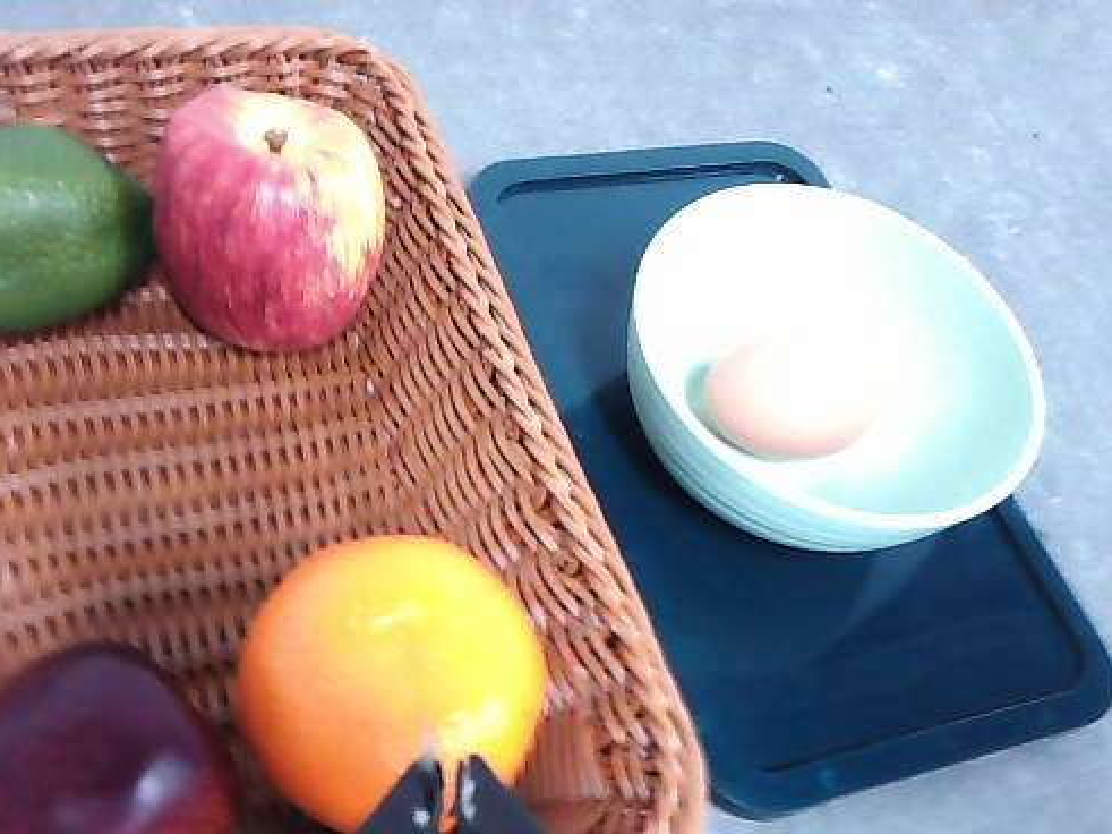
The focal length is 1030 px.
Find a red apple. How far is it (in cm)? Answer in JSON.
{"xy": [270, 216], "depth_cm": 29.3}
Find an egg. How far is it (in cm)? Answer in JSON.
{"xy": [791, 397], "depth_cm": 37.2}
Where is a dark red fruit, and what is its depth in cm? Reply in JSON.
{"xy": [78, 789], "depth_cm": 21.6}
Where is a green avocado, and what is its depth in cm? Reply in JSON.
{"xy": [3, 225], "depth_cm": 29.3}
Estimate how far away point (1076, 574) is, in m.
0.382
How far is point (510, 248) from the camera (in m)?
0.406
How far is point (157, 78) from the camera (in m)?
0.340
